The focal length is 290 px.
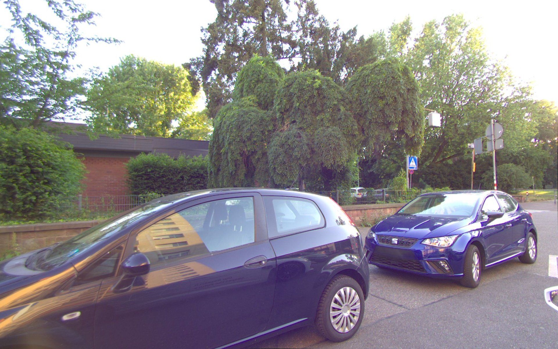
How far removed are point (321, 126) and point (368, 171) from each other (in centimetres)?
3418

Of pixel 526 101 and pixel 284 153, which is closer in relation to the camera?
pixel 284 153

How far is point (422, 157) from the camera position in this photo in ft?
119

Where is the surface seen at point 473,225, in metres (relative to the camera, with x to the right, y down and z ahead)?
(3.02, 0.73, 4.48)

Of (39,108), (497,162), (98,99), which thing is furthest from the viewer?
(497,162)

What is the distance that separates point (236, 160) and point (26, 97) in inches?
246

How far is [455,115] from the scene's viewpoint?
92.0 ft

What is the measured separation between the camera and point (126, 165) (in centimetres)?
1344

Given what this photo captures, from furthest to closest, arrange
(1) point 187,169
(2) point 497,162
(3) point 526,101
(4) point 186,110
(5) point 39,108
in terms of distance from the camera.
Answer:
(4) point 186,110, (3) point 526,101, (2) point 497,162, (1) point 187,169, (5) point 39,108

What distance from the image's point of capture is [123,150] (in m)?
15.6

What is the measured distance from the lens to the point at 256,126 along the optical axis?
9.91 metres

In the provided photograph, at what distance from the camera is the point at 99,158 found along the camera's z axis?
48.7 feet

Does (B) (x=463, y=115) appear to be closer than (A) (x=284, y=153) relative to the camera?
No

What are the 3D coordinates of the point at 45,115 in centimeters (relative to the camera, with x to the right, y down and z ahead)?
(-673, -167, 816)

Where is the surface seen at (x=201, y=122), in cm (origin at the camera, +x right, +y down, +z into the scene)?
(-1311, -862, 4737)

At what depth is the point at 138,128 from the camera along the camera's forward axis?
145 ft

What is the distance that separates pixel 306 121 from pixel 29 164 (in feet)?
23.6

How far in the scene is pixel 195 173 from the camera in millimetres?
14646

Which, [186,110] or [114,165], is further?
[186,110]

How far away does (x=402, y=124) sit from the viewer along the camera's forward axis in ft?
30.7

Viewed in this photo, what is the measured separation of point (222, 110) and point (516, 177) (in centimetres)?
2581

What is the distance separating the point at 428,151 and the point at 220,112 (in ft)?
99.9

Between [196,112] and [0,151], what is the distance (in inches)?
1450
